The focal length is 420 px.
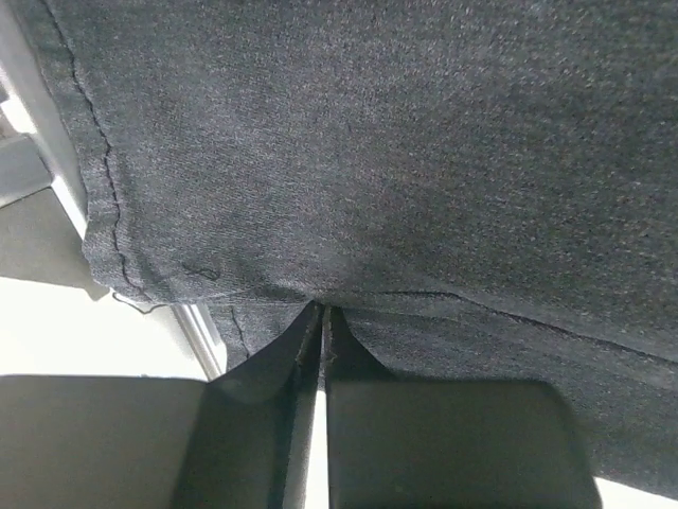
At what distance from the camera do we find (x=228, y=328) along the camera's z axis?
16.6 cm

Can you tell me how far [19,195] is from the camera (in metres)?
0.116

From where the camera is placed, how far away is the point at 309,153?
0.346 feet

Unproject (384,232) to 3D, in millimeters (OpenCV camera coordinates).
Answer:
(12, -7, 108)

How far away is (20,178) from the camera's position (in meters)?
0.116

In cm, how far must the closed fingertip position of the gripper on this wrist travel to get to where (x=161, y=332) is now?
7.1

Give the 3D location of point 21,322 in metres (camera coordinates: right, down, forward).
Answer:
(-0.128, 0.025, 0.168)

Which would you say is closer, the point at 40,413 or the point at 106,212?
the point at 40,413

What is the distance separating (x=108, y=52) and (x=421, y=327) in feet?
0.371

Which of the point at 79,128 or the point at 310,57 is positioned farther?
the point at 79,128

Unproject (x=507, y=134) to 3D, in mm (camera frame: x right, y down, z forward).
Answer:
(35, -26, 85)

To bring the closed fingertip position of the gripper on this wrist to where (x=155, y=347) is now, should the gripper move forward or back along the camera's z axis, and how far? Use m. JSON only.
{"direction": "forward", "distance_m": 0.027}

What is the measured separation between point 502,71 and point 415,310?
2.50 inches

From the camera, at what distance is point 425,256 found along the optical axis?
0.345 ft

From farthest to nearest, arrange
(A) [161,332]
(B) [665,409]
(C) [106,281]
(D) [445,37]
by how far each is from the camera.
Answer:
(A) [161,332] > (C) [106,281] > (B) [665,409] > (D) [445,37]

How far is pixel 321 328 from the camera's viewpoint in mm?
120

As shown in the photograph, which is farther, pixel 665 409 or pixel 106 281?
pixel 106 281

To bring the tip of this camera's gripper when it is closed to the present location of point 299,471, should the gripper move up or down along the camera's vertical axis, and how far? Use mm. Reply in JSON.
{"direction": "down", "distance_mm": 20}

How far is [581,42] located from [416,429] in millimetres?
76

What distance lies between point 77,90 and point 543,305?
134 millimetres

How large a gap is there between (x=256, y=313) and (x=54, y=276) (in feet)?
0.213

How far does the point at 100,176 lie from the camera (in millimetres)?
123

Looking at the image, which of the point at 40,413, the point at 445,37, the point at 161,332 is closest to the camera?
the point at 40,413

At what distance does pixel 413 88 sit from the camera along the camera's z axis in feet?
0.290

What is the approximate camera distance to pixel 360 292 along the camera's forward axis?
0.396ft

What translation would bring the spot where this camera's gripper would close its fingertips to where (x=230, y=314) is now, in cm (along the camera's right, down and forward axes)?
(-3.5, 0.4, 1.1)

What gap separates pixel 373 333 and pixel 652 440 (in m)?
0.081
